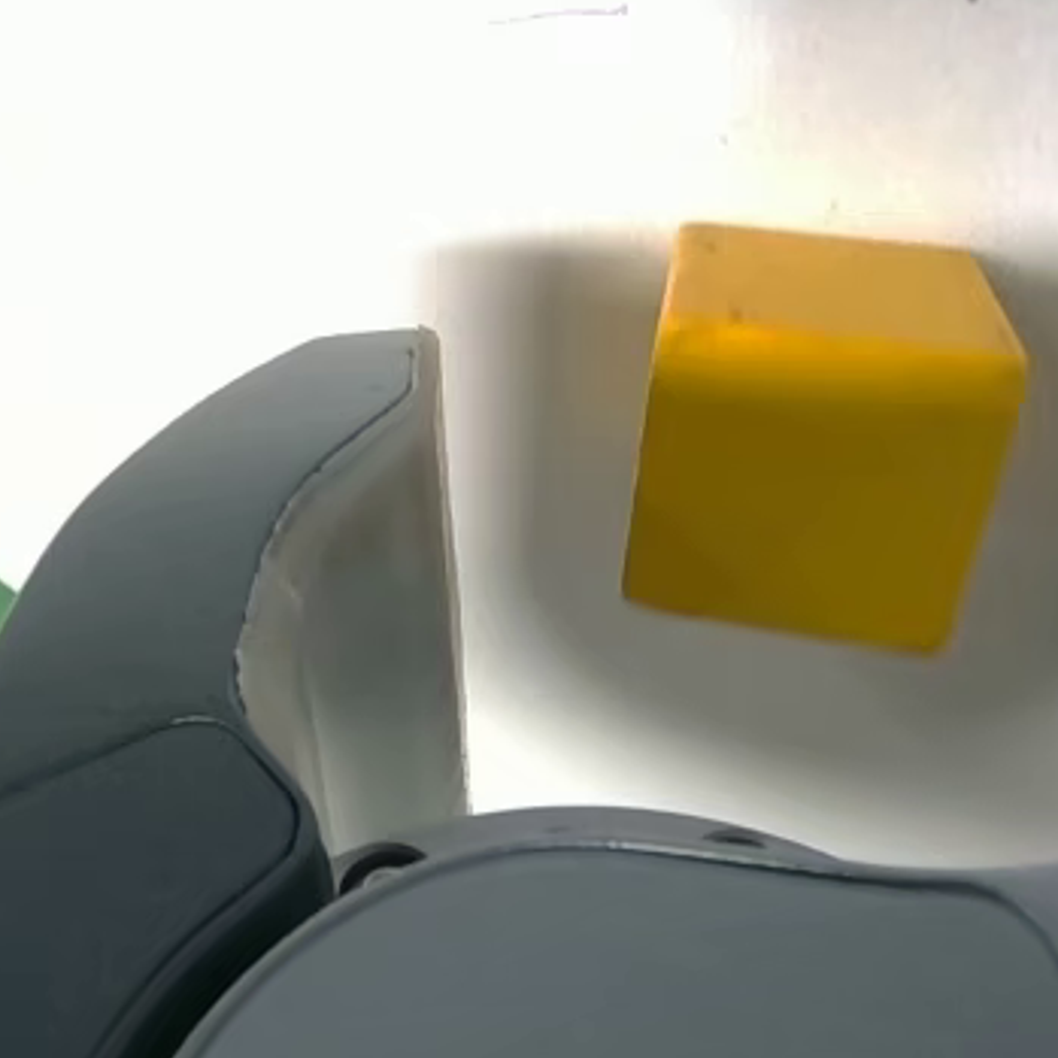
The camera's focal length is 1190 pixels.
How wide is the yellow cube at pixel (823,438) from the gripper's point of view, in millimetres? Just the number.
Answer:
40
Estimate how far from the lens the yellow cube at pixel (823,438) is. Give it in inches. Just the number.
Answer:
5.3
